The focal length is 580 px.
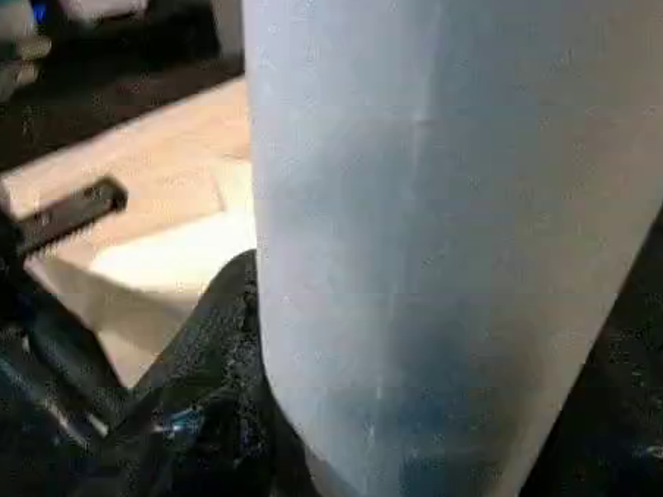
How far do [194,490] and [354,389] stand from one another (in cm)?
2.0

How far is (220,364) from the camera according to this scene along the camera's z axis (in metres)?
0.071

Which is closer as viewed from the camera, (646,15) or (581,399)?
(646,15)

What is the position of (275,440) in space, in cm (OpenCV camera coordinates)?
(-0.7, 2.5, 7.5)

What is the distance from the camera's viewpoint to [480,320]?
54 mm

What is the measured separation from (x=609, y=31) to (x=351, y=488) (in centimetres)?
5.7

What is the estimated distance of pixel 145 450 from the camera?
0.060 m

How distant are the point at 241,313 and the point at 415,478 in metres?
0.032

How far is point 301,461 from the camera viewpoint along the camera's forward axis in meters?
0.073

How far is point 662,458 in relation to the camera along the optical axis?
60 mm

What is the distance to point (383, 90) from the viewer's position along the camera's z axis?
4.4cm

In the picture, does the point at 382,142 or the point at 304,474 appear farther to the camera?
the point at 304,474

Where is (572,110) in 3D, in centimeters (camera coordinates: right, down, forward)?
(1.8, -1.1, 4.3)

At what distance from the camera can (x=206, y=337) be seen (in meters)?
0.076

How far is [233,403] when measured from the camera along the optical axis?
6.7 cm
